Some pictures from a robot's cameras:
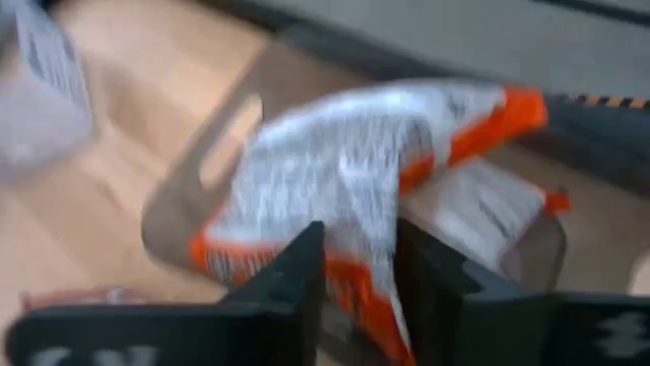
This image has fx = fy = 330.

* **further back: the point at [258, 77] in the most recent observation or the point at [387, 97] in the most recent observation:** The point at [258, 77] in the most recent observation.
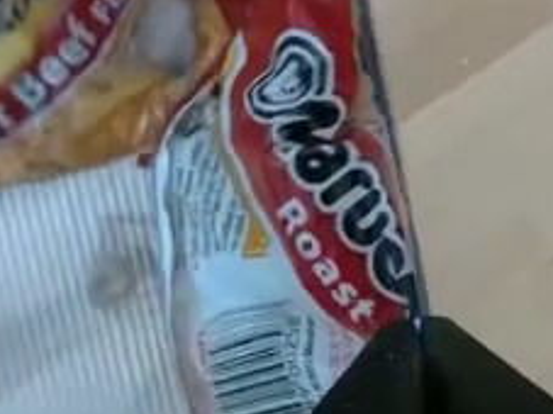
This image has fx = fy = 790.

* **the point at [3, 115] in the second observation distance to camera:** 19.0 cm.
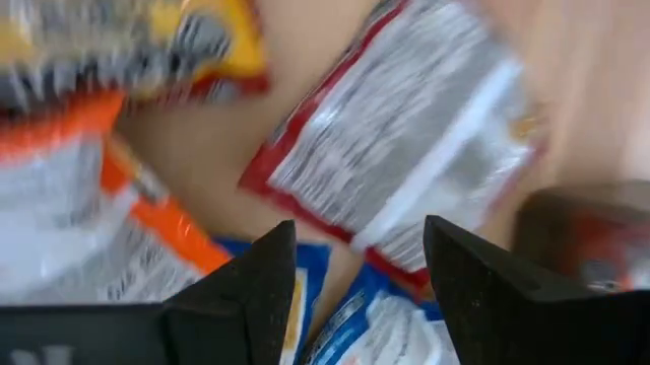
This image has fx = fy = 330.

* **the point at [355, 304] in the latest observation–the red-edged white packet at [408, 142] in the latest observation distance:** 9.9 cm.
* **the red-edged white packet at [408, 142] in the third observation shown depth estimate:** 18.9 cm.
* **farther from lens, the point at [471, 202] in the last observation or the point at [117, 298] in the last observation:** The point at [471, 202] in the last observation.
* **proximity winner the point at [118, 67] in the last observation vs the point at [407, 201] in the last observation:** The point at [118, 67] in the last observation.
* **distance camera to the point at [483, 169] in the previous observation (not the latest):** 25.7 cm.
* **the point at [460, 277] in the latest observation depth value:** 7.9 cm.
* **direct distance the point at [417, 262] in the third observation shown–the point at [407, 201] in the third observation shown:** 3.8 cm.
